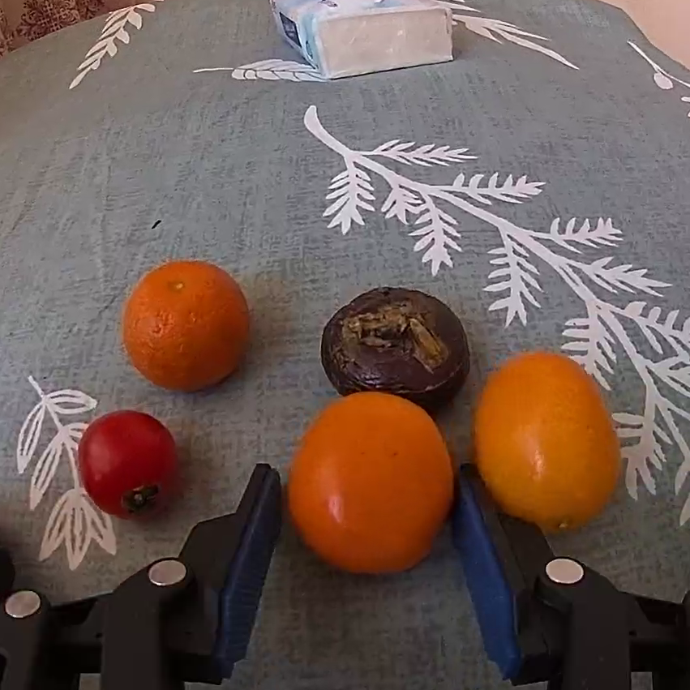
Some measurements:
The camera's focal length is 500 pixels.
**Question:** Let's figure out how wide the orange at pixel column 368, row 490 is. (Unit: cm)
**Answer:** 3.5 centimetres, roughly.

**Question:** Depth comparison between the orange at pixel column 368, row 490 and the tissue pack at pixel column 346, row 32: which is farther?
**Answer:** the tissue pack

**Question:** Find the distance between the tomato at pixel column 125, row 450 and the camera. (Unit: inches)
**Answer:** The tomato at pixel column 125, row 450 sits about 4.4 inches away.

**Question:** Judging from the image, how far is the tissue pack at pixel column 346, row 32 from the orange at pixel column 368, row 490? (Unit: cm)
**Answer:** Looks like 26.8 centimetres.

